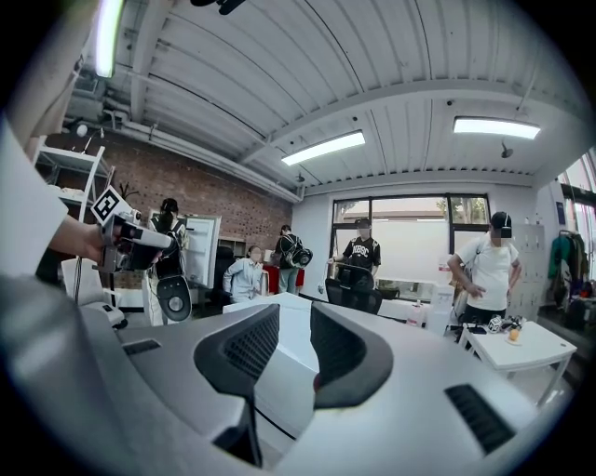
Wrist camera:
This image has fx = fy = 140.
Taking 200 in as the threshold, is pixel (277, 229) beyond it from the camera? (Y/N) N
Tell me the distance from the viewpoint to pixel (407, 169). 219.4 cm
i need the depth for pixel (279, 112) 146.6 cm
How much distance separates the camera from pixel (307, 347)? 27.2 cm
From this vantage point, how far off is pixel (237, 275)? 179.7 cm
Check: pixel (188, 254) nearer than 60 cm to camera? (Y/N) N
